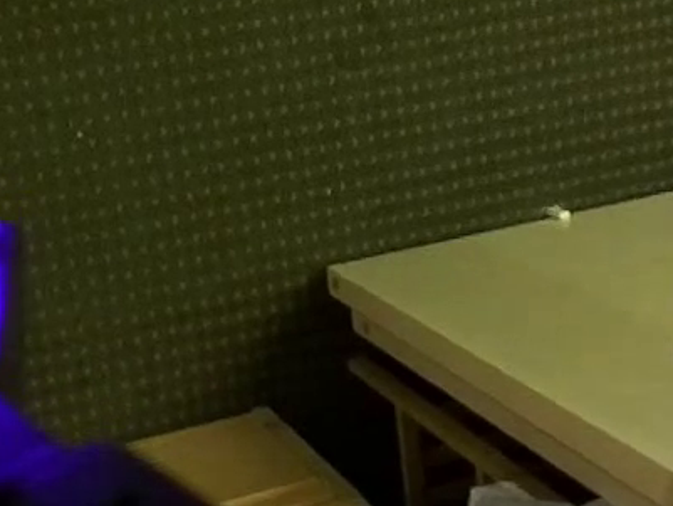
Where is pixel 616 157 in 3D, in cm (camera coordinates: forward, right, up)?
(155.8, 33.1, 11.8)

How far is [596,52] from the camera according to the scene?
4.957 feet

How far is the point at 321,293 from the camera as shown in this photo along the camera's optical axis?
1.44m

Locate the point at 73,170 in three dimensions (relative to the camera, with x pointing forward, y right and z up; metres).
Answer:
(1.274, -0.278, 0.086)

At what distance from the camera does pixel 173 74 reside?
129.4 cm

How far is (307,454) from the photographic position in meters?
1.34

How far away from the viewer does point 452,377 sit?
1215 millimetres

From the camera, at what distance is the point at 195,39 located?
129.5cm

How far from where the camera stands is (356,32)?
137.3 cm

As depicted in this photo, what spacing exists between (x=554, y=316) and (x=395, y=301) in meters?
0.16

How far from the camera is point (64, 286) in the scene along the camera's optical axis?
4.277ft

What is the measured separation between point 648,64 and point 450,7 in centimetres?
27.9

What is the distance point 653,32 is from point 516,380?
609mm

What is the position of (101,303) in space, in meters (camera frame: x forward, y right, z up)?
(1.328, -0.256, -0.056)

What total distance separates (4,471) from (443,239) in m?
1.39

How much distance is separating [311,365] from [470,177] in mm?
288

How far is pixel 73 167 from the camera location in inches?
50.12

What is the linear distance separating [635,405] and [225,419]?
0.52 m
